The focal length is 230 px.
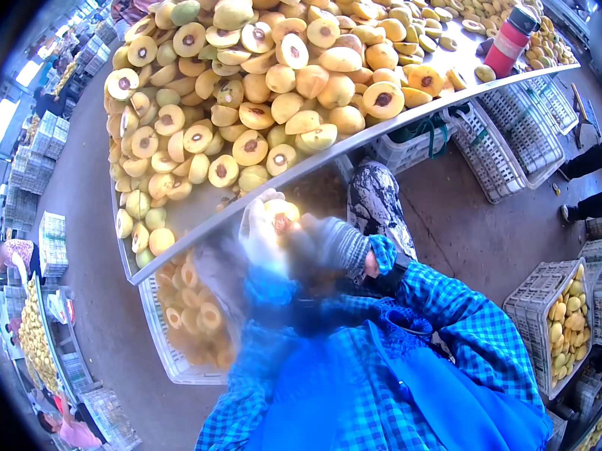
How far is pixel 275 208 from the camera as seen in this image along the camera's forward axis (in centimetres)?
34.1

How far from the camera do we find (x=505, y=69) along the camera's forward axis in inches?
14.48

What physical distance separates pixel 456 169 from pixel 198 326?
1145 millimetres

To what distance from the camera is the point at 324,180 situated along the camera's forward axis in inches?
32.21

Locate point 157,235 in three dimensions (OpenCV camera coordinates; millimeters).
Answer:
(-351, 21, 485)

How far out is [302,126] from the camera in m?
0.392

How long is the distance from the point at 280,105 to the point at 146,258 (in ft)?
1.577

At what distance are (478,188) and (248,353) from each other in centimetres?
101.4

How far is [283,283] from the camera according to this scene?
329 mm

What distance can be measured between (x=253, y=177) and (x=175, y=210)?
248mm

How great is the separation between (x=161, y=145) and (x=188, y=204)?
163 millimetres

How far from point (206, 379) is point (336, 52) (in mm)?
992

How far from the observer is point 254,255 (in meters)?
0.318

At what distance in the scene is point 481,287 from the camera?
702 millimetres

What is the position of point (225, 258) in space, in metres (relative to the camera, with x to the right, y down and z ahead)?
(-0.150, 0.064, 0.441)

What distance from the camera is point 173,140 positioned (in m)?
0.435

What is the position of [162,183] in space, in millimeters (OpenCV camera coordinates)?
(-328, -98, 468)

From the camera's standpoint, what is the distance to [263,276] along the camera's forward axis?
31.4 centimetres
